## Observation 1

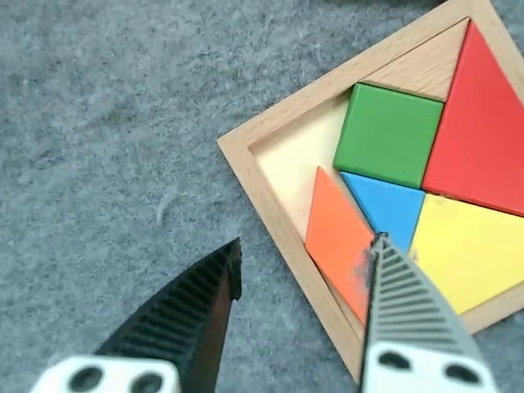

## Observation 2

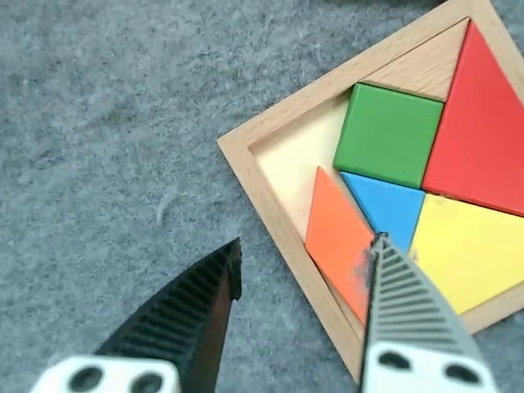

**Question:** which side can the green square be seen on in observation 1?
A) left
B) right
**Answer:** B

